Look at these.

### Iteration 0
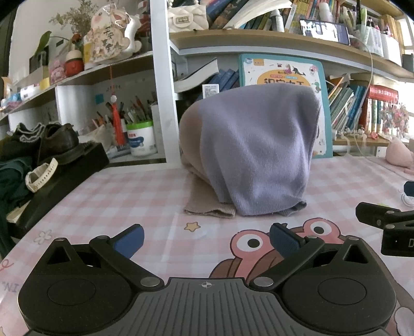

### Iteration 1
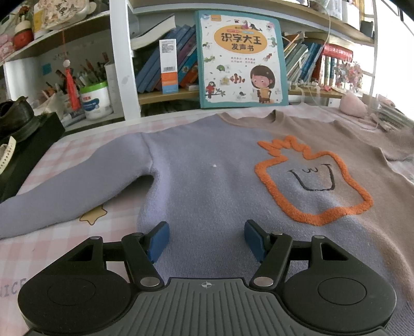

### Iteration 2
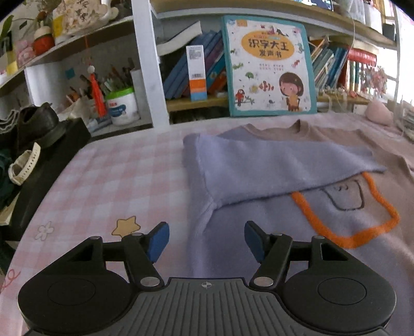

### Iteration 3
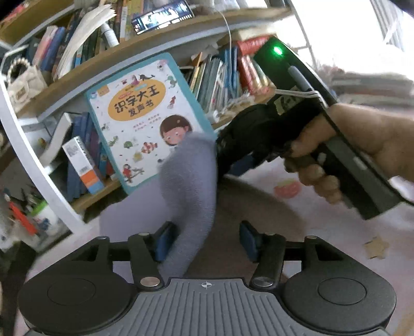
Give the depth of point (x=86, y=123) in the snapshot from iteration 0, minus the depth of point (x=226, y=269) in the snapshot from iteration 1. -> 0.504 m
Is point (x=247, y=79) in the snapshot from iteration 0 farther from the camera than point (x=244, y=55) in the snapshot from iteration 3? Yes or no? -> No
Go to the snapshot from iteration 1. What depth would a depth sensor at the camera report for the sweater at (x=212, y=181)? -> 0.209 m
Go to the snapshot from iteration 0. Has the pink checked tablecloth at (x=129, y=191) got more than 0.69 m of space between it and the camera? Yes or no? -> No
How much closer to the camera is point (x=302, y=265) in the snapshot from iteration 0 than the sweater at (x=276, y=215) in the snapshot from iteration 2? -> 0.116 m
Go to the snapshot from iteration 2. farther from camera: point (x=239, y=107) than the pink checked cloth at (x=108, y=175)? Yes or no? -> Yes
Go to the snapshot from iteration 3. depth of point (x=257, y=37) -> 0.514 m
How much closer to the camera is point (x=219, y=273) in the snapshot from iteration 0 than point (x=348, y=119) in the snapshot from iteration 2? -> 0.239 m
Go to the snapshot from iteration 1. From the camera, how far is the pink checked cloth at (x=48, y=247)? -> 0.141 m
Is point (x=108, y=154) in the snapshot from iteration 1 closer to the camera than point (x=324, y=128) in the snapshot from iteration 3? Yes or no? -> No
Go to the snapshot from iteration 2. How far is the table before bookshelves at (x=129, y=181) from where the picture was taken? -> 0.268 m
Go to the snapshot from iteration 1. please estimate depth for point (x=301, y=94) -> 0.503 m
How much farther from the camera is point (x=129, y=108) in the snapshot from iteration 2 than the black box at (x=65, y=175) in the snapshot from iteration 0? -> 0.126 m
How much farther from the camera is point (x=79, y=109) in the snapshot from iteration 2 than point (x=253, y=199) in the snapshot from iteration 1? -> 0.273 m
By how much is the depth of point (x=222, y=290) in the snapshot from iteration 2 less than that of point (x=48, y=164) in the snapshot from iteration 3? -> 0.292 m
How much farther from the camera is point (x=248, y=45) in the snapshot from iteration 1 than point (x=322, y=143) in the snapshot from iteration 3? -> 0.274 m
